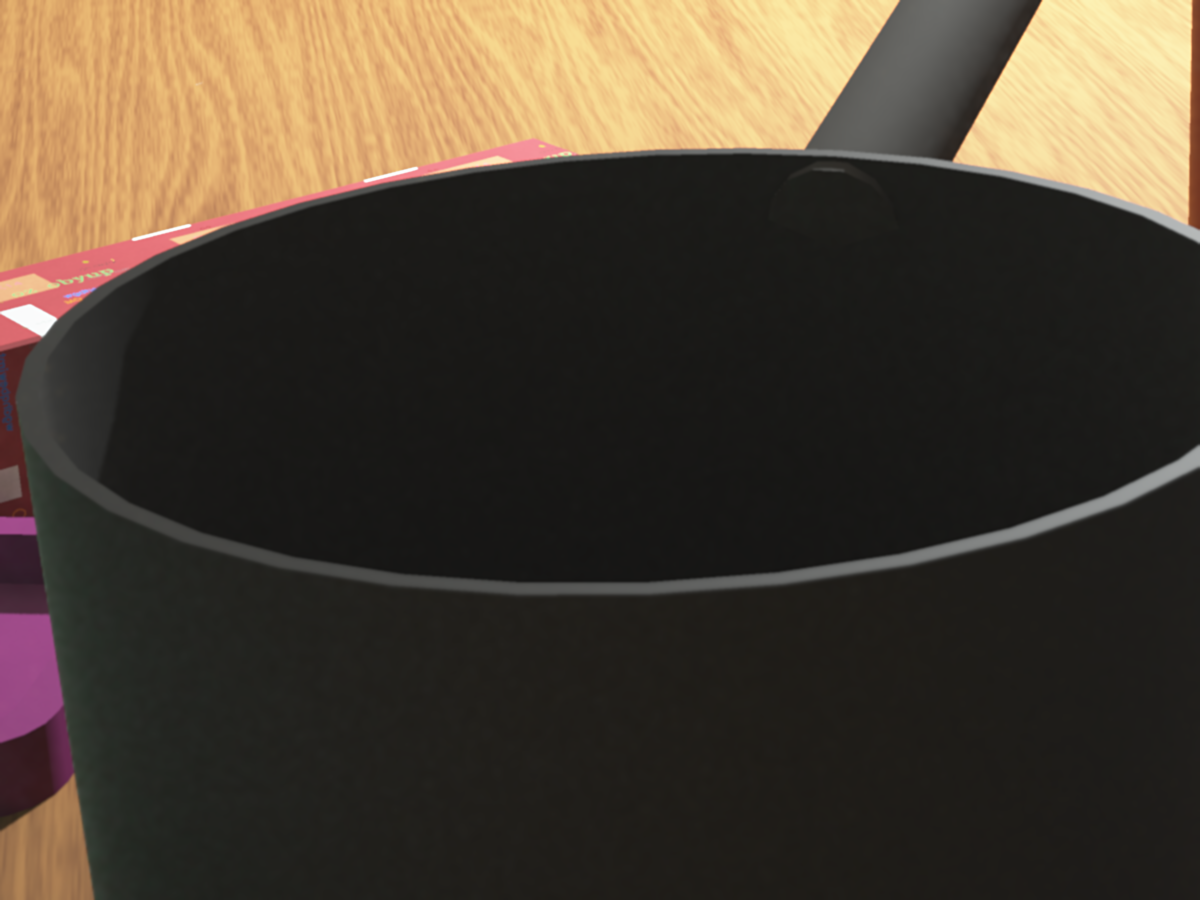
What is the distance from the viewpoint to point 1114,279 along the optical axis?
483 millimetres

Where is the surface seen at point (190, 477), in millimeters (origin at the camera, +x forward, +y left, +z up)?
(491, 61, -4)

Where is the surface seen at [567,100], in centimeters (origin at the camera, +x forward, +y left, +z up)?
(89.5, 0.9, 9.6)

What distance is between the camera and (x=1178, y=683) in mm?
396

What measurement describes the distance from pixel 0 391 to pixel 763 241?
0.582ft

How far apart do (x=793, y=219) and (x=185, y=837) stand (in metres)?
0.162

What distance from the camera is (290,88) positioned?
92.2 cm

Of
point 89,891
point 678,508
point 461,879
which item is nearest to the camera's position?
point 461,879

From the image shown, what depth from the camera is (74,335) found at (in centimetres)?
45.6

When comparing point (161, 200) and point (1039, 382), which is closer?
point (1039, 382)

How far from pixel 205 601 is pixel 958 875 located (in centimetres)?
9.4

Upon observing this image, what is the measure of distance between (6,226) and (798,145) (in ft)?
0.665

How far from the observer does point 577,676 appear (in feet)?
1.201

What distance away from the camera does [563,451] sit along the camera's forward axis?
0.531 meters

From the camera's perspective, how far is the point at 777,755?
0.370m

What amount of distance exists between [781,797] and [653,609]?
0.028 meters

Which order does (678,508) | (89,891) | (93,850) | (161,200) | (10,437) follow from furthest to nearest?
(161,200) → (10,437) → (678,508) → (89,891) → (93,850)

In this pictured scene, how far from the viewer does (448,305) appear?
517 millimetres

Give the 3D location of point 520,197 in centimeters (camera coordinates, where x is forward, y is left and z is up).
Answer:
(51.5, 1.3, 4.0)

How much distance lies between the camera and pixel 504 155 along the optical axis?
0.722 metres

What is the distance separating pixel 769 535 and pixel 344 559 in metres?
0.070

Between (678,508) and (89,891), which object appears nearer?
(89,891)
